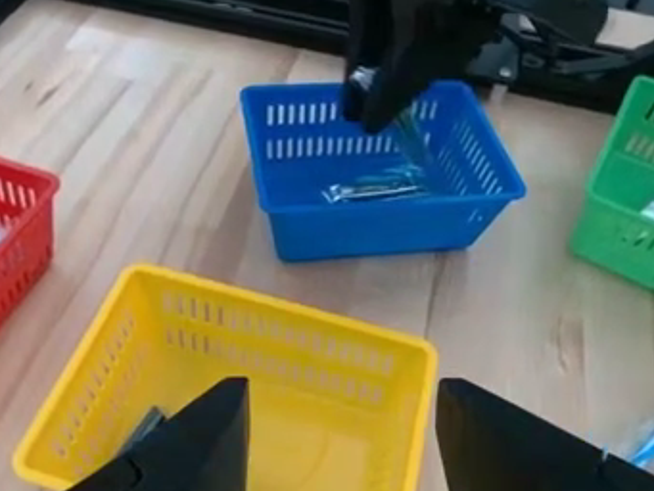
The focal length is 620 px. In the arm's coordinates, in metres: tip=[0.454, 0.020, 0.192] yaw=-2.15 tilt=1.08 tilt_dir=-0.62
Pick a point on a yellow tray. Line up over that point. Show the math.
Yellow tray: at (87, 430)
Spot straight below the gripper: below the picture
Error right in the picture ≈ -0.091 m
Error up in the picture ≈ 0.085 m
Picture right, in the arm's axes = (cos(yaw), sin(yaw)) = (cos(-2.15), sin(-2.15)) = (-0.547, -0.837)
Picture up, in the arm's axes = (-sin(yaw), cos(yaw)) = (0.837, -0.547)
Move = error right × picture right + error up × picture up = -0.091 × (-0.547, -0.837) + 0.085 × (0.837, -0.547) = (0.121, 0.030) m
Goal = tip + move = (0.454, 0.020) + (0.121, 0.030) = (0.575, 0.050) m
Length of the move = √(0.121² + 0.030²) = 0.125 m
Lined up before the move (within 0.02 m)? 0.125 ≥ 0.02, so no
